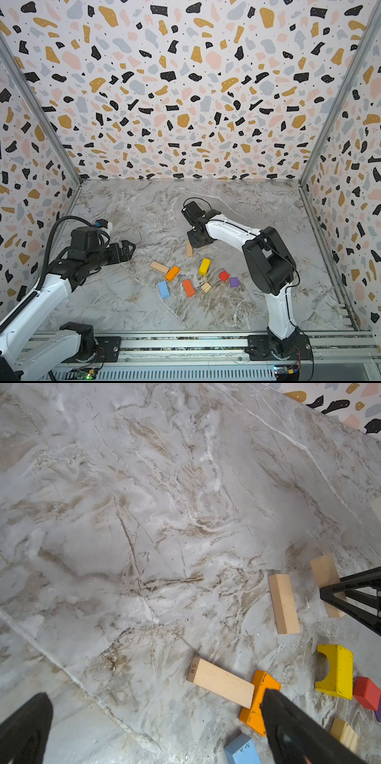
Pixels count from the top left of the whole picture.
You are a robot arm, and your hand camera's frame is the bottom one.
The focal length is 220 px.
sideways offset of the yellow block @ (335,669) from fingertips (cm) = right 22.9
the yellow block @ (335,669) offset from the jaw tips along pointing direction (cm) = 13.7
